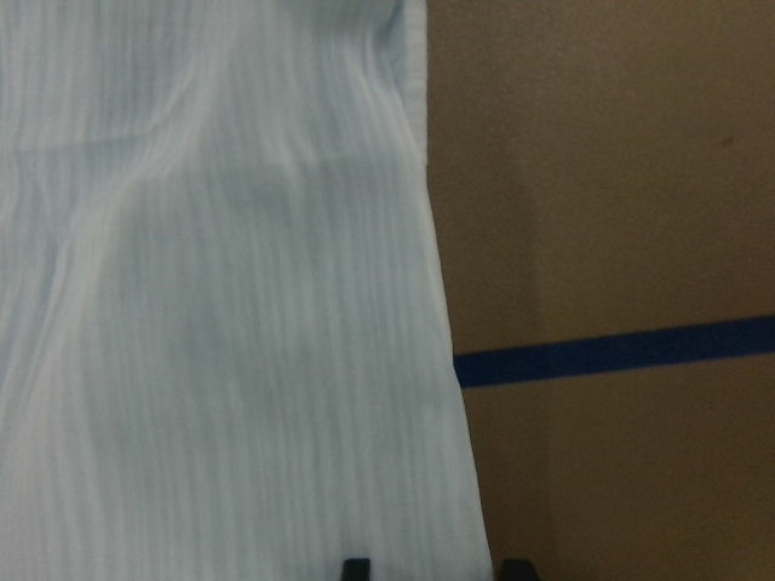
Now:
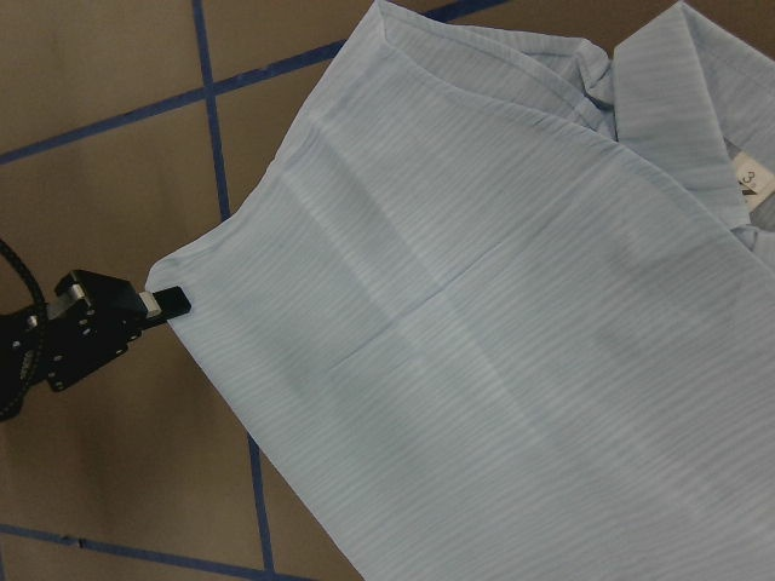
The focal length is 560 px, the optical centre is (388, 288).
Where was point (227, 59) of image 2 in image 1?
out of view
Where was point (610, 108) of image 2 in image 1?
out of view
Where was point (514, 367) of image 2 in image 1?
out of view
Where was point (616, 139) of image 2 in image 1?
out of view
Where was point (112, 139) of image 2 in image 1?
out of view
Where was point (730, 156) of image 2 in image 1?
out of view
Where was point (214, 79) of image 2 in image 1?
out of view
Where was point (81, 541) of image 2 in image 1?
out of view
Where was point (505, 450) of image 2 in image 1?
out of view
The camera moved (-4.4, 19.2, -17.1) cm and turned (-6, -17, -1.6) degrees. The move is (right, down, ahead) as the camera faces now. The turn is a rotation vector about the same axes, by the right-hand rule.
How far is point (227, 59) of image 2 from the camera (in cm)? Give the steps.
In image 1: out of view, so can't triangulate
Estimated depth ≈ 42.4 cm
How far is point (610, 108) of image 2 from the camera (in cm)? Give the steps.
In image 1: out of view, so can't triangulate
Estimated depth ≈ 31.6 cm
